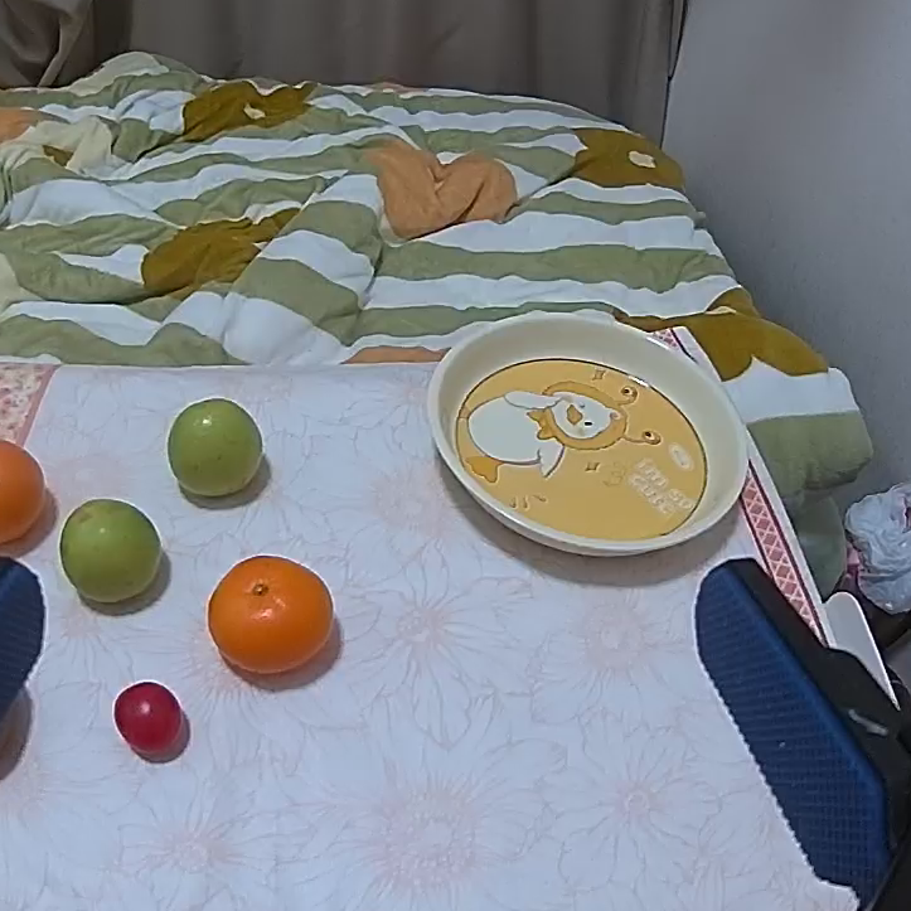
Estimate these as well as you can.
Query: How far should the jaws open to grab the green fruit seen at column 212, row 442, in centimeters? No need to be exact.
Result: 5 cm
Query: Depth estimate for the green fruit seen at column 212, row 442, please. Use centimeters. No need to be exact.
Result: 41 cm
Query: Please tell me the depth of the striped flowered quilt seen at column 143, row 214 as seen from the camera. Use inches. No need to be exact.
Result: 39 in
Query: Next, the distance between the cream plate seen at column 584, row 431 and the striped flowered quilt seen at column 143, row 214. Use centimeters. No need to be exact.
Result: 70 cm
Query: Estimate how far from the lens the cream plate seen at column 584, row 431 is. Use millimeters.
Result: 480 mm
